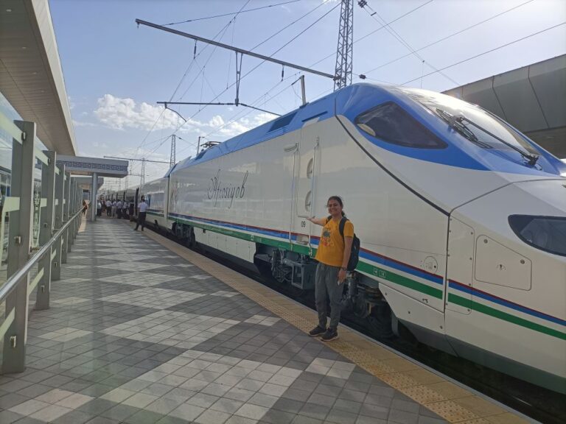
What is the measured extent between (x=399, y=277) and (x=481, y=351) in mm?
949

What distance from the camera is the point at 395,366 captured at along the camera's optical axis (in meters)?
3.60

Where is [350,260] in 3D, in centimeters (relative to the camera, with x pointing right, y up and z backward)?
(68, -48, -409)

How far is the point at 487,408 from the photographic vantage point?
2.87m

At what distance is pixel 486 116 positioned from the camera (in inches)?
182

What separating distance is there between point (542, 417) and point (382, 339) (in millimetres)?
1959

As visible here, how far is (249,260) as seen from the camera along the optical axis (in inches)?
320

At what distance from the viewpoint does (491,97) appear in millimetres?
13484

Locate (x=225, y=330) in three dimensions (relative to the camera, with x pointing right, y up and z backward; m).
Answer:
(-0.64, -1.31, -4.48)

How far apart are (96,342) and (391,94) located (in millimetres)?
3932

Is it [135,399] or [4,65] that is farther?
[4,65]

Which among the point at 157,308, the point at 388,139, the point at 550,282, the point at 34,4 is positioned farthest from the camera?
the point at 34,4

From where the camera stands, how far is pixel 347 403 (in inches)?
114

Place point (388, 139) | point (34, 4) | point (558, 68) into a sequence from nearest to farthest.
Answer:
point (388, 139) → point (34, 4) → point (558, 68)

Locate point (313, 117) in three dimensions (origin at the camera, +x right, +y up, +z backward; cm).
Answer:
(43, 134, -577)

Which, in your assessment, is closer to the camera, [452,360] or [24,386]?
[24,386]

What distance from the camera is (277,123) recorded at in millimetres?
7238

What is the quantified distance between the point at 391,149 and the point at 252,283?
4.02 meters

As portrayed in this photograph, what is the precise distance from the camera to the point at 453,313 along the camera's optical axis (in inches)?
127

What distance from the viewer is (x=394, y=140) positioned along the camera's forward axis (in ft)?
13.4

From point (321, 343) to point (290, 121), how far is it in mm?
3755

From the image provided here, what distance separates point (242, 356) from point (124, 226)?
829 inches
